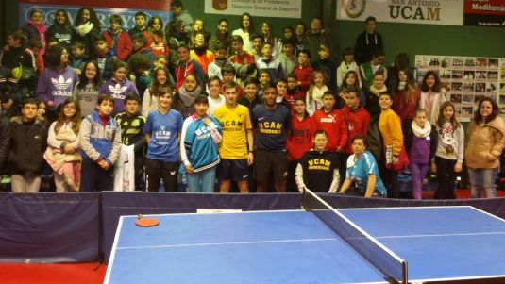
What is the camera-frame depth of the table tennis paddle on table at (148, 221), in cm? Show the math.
Edge pixels: (135, 219), (159, 224)
Real span parallel to the image plane ≈ 21.6 cm
Apparent span = √((159 − 135)² + (224 − 219)²) = 25 px
Focal length ≈ 550 px
Depth = focal length × real span ÷ apparent span = 550 × 21.6 ÷ 25 = 475.2 cm
